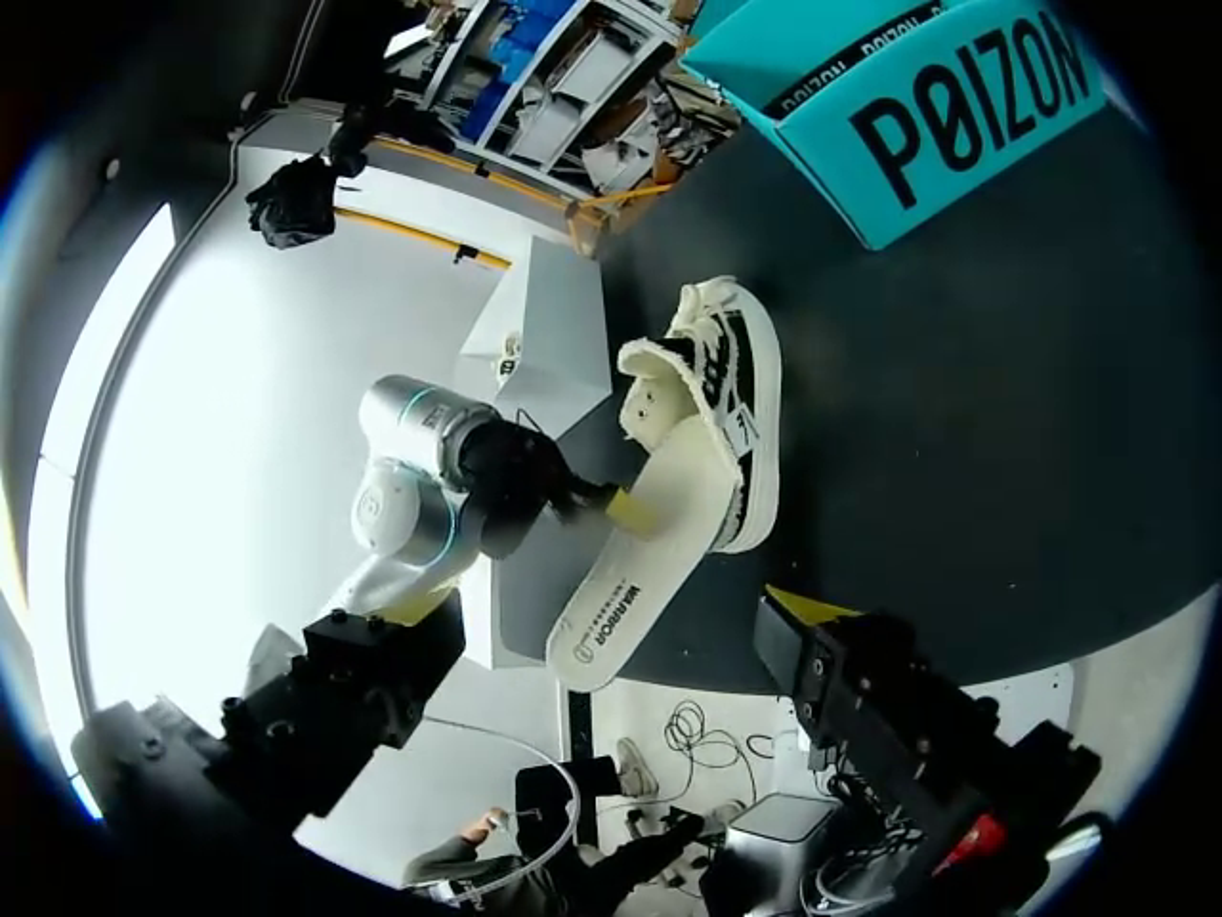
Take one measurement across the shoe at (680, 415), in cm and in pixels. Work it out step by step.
Real span ≈ 13.4 cm
Edge pixels: (621, 415), (778, 415)
Span in the image = 778 − 621 = 157 px
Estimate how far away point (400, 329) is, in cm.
160.5
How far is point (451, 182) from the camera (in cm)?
177.2
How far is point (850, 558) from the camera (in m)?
0.249
